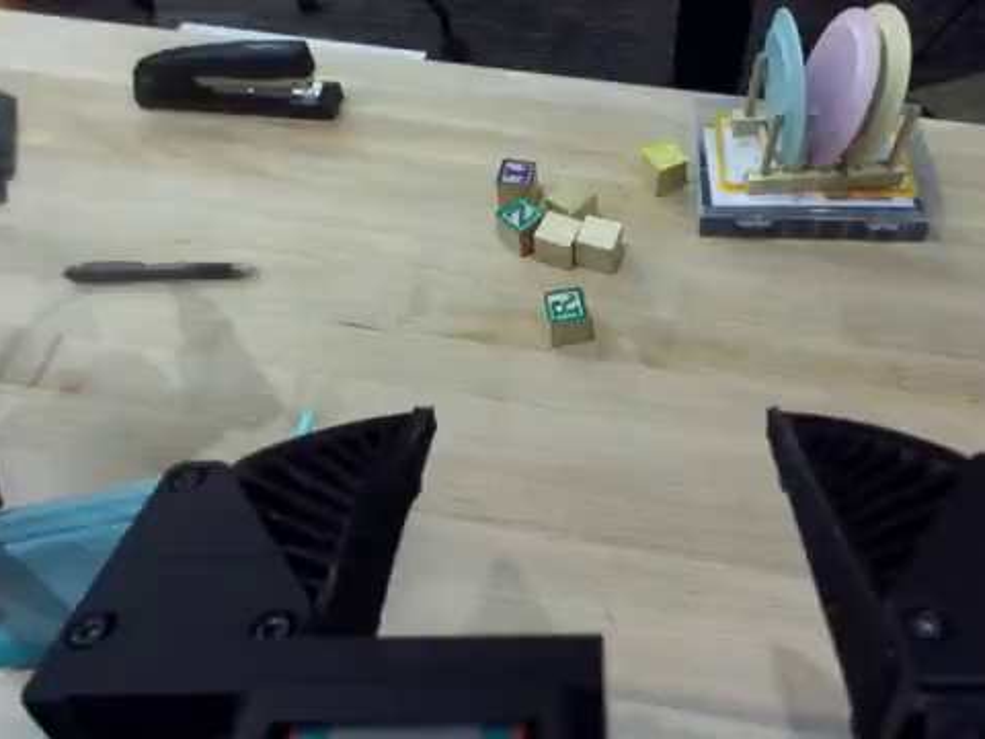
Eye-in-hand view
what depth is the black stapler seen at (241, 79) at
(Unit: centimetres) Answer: 67.2cm, roughly.
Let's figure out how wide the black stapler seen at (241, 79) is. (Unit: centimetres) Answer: The black stapler seen at (241, 79): about 6.3cm.
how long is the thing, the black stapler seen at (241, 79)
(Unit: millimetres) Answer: Around 163mm long.
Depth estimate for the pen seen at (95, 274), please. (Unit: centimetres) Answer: Looks like 58.4cm.
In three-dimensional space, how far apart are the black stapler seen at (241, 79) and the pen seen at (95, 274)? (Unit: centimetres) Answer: I get 21.7cm.
